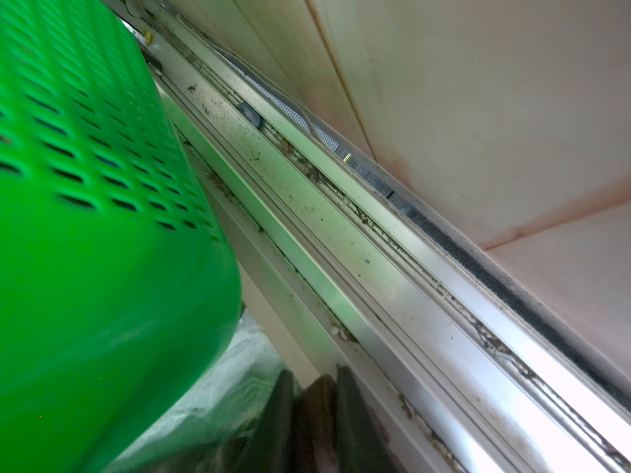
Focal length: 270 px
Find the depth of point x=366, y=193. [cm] Looks like 14.9 cm.
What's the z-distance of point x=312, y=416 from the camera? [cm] Looks like 9.1 cm.
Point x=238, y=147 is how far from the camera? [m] About 0.184 m from the camera.
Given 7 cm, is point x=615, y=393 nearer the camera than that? No.
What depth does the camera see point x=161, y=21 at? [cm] It's roughly 22.4 cm from the lens.
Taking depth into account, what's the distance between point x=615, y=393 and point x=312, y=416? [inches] The distance is about 4.8 in.
